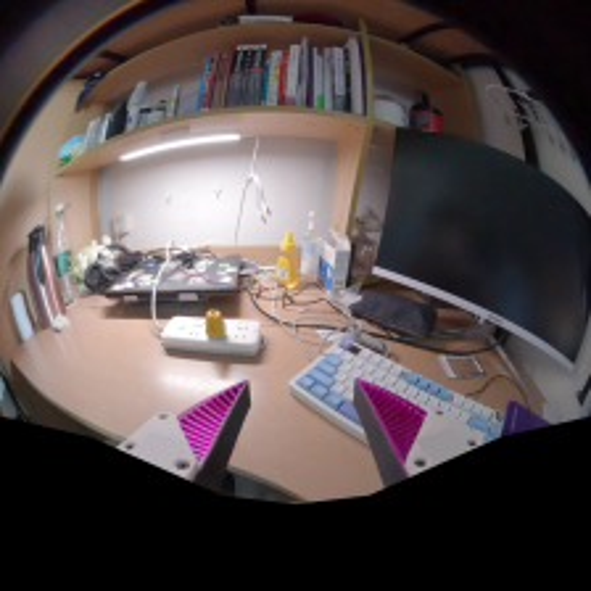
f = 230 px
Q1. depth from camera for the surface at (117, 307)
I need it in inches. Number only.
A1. 18.3

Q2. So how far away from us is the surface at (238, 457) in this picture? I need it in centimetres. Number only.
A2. 20.8

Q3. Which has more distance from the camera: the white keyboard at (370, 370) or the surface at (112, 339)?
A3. surface at (112, 339)

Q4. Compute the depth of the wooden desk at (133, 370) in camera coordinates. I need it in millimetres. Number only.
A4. 298

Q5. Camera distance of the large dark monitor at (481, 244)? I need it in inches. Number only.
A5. 12.7

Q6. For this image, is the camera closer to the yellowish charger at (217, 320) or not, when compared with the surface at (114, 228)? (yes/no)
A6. Yes.

